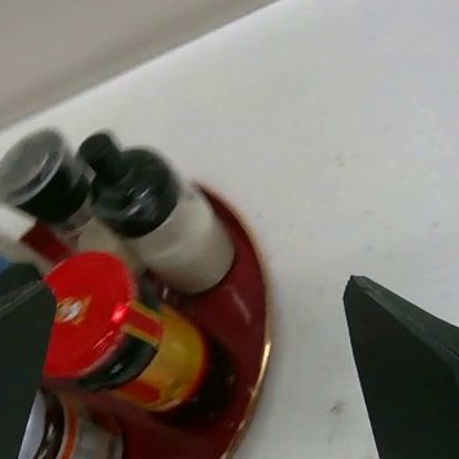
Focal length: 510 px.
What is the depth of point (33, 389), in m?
0.131
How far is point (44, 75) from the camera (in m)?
0.634
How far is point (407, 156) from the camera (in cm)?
37.5
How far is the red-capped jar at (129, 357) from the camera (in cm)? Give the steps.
Real size: about 5.6 cm
Edge pixels: (116, 395), (154, 291)
Size in the image = sqrt((154 - 116)^2 + (395 - 291)^2) = 111 px
Distance from the camera = focal length * real size / size in the image = 510 * 5.6 / 111 = 25.7 cm
